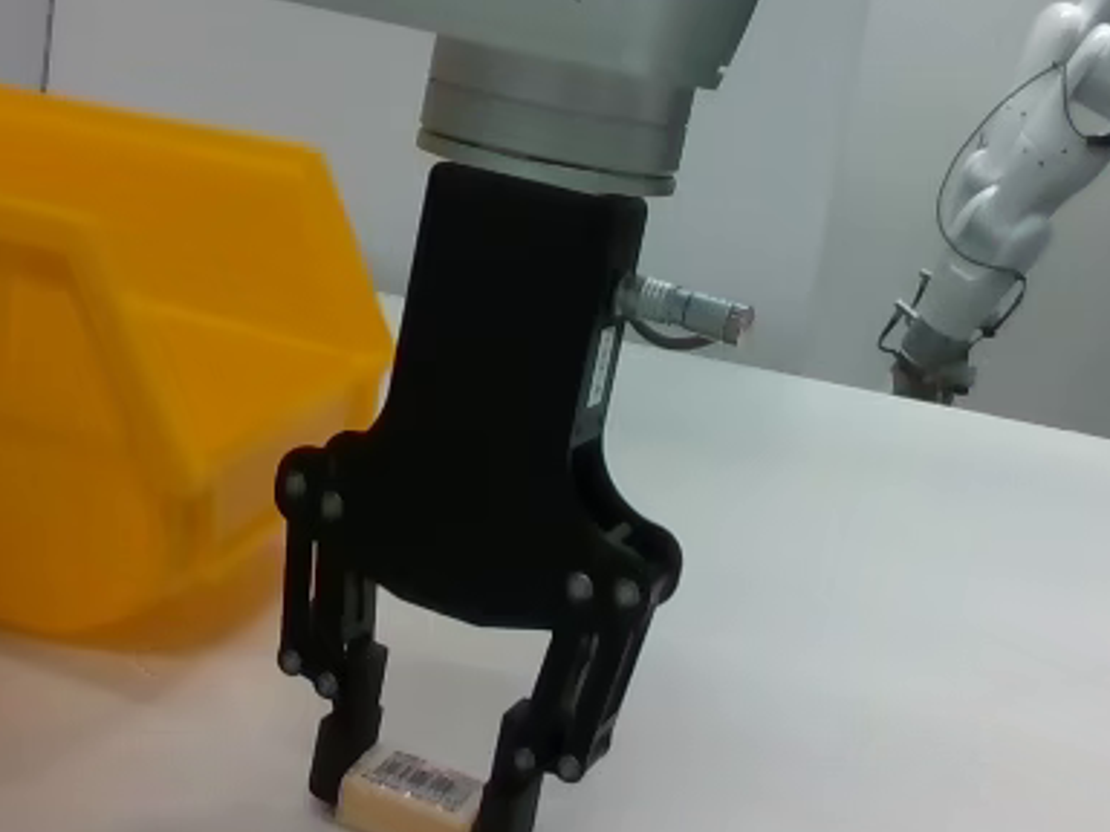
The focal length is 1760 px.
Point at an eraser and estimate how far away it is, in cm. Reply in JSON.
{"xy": [409, 804], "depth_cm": 39.1}
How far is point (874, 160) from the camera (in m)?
2.455
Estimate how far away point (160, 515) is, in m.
0.438
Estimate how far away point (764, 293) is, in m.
0.850
